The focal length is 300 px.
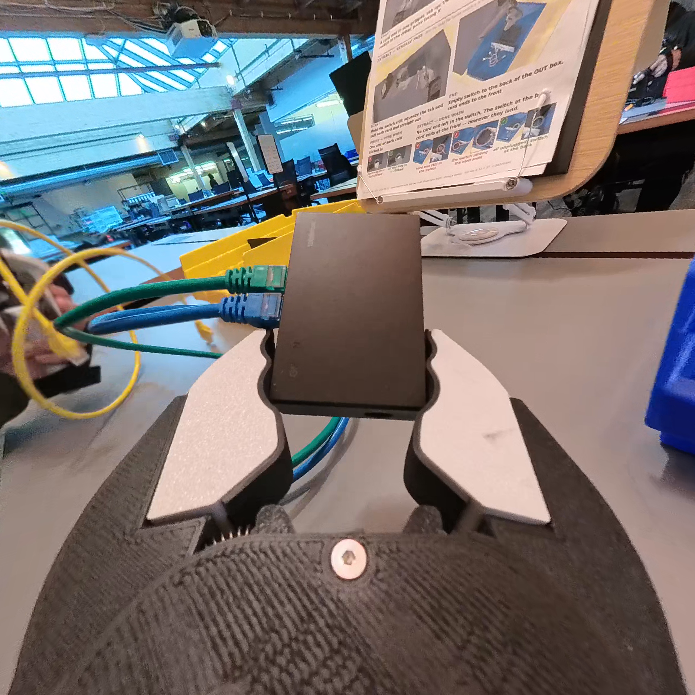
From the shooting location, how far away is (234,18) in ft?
15.52

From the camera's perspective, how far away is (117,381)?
16.03 inches

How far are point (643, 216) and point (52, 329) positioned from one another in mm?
724

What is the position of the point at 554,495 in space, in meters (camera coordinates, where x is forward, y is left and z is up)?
(0.063, -0.044, -0.032)

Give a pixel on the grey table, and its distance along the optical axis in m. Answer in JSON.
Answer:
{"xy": [532, 341], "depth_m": 0.265}

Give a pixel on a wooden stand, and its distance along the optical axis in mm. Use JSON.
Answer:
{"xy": [625, 83], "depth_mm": 277}

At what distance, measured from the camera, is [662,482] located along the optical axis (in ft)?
0.49

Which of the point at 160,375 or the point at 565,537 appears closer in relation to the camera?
the point at 565,537

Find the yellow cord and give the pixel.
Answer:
(69, 341)

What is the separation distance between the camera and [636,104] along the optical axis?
1371 mm

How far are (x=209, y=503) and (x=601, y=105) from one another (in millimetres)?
442

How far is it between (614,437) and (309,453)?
0.19m

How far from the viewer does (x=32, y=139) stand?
5.05m

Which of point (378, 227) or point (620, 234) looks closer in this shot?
point (378, 227)

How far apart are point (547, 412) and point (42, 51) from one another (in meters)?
7.44

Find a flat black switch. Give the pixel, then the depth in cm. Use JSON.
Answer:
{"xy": [351, 303], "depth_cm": 11.2}

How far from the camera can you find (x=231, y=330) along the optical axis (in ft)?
1.50

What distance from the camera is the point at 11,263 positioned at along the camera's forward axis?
0.852 feet

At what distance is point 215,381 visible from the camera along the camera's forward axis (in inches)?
3.72

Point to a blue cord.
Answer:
(166, 314)

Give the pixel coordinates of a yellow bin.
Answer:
(239, 248)

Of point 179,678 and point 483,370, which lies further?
point 483,370

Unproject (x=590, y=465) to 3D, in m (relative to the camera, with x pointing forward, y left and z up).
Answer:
(0.166, -0.135, -0.066)
